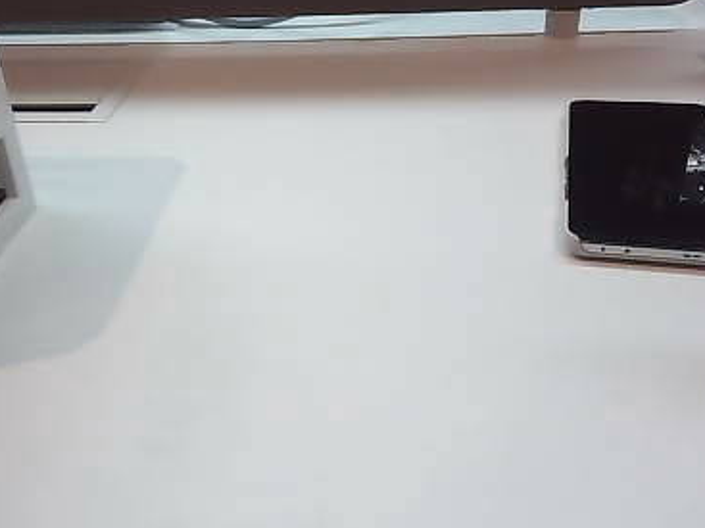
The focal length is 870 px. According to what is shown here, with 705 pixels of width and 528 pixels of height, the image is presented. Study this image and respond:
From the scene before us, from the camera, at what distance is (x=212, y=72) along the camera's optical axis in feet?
2.075

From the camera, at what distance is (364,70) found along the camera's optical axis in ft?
2.053

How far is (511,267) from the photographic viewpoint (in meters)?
0.405

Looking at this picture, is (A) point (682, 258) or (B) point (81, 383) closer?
(B) point (81, 383)

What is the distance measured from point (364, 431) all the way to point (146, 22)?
0.505m

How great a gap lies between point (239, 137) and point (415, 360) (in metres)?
0.239

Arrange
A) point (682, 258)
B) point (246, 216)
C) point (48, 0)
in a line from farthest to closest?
point (48, 0) > point (246, 216) > point (682, 258)

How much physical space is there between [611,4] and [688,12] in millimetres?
101

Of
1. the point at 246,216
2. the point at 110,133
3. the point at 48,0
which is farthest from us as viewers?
the point at 48,0

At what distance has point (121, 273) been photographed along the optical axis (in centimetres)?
40.7

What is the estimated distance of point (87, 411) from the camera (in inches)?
12.84

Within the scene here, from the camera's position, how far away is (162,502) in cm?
28.9

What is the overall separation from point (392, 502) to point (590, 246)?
0.568ft

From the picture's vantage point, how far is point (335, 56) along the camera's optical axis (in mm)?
651

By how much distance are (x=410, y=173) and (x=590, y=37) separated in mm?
256

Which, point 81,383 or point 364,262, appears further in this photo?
point 364,262

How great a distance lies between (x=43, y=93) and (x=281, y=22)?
0.212 metres

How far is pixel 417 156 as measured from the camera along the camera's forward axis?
1.658 ft

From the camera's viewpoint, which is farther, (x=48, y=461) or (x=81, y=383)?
(x=81, y=383)

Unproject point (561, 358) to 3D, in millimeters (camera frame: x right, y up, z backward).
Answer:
(81, -37, -350)

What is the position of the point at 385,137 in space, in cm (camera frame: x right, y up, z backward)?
(1.9, 7.6, -52.9)

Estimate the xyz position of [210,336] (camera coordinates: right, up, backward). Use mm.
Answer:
(-60, -31, -365)

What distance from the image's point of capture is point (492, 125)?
538mm
